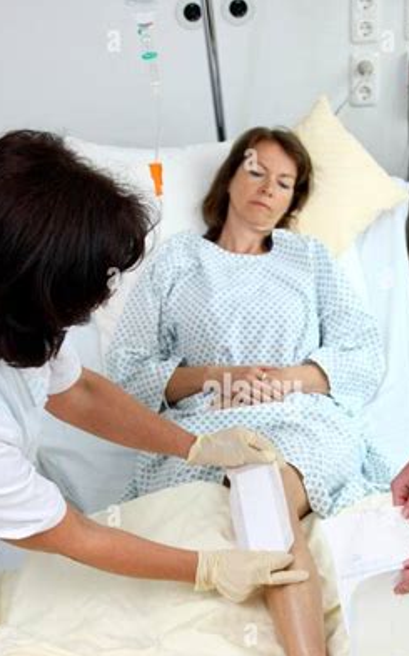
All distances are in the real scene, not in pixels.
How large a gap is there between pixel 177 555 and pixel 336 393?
84cm

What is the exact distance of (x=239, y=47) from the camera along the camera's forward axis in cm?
302

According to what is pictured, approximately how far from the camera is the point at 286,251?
8.27 ft

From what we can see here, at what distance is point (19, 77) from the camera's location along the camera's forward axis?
122 inches

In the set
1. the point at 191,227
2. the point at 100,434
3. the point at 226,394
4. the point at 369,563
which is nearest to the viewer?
the point at 369,563

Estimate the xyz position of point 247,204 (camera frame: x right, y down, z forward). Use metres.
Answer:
(0.12, -0.32, 2.52)

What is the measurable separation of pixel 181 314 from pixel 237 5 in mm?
1103

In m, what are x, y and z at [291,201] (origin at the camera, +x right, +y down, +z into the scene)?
(0.24, -0.35, 2.62)

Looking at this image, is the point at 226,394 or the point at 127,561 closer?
the point at 127,561

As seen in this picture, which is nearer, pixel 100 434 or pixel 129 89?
pixel 100 434

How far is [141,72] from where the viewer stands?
306cm

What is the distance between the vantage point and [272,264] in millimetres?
2483

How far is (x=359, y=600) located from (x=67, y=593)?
59 cm

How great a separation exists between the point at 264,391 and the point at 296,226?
2.08 feet

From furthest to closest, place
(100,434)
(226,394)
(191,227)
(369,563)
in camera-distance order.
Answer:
(191,227) > (226,394) > (100,434) > (369,563)

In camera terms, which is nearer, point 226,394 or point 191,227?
point 226,394

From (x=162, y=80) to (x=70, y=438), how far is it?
1.27m

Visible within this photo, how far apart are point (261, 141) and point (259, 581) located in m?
1.40

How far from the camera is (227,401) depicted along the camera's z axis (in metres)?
2.20

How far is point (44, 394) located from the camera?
166 cm

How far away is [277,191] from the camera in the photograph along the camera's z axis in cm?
252

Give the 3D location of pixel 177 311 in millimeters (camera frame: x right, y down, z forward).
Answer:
(-67, -40, 2404)

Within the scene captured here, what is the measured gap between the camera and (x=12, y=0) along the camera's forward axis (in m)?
2.99
